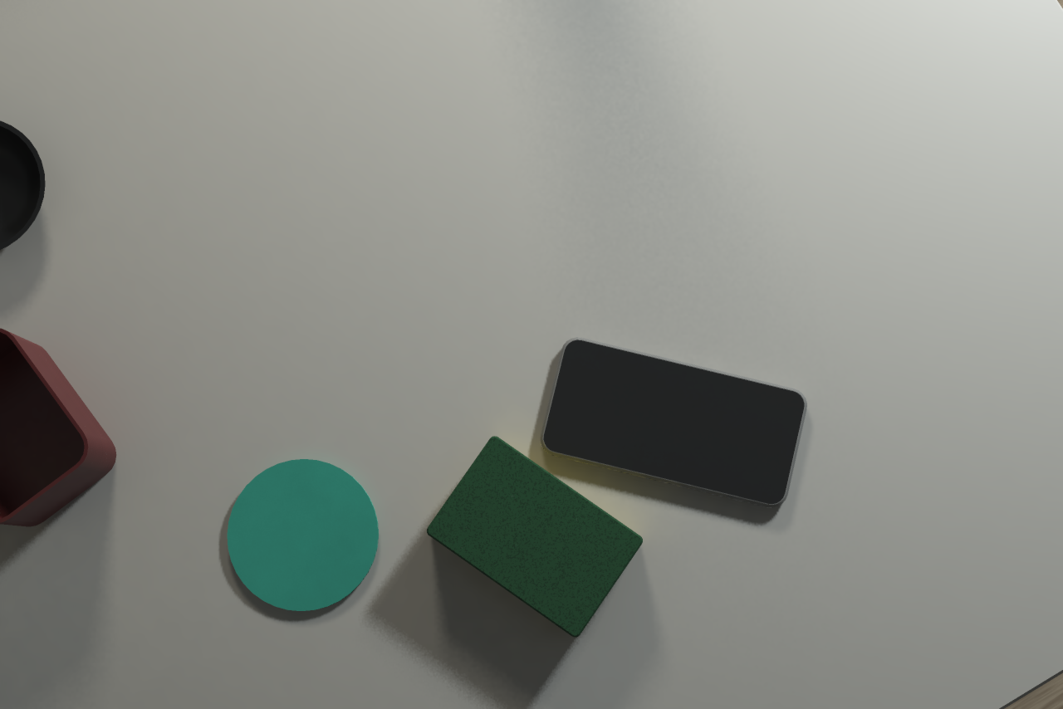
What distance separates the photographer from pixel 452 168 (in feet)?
3.187

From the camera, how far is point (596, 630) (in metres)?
0.931

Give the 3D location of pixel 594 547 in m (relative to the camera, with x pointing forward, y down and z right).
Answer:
(0.907, 0.111, 0.036)

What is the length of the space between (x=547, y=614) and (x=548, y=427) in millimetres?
112

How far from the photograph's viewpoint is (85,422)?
0.915 m

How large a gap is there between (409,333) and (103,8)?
0.928 ft

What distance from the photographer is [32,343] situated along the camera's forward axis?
3.086 ft

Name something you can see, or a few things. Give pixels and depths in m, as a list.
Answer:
- phone (673, 422): 0.939 m
- sponge (535, 536): 0.908 m

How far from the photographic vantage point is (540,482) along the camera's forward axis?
912 mm

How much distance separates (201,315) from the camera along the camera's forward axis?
96.1 cm

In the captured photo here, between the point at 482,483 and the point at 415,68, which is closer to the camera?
the point at 482,483

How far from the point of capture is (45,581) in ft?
3.082

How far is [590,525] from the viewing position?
2.981ft

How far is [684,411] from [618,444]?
1.74 inches

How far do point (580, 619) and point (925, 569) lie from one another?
20.9cm

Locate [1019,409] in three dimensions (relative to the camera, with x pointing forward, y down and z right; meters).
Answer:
(0.946, 0.033, 0.292)
